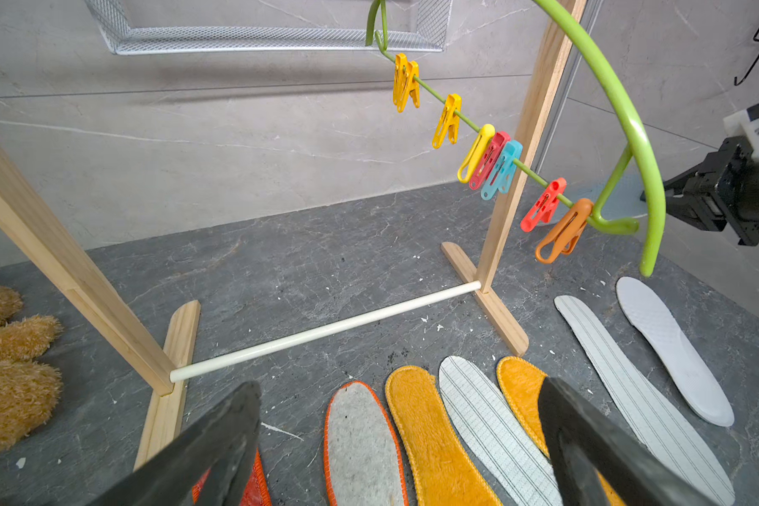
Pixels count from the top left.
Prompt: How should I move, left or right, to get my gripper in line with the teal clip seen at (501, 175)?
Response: right

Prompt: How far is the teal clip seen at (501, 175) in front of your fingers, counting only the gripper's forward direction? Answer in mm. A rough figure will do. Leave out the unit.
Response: 206

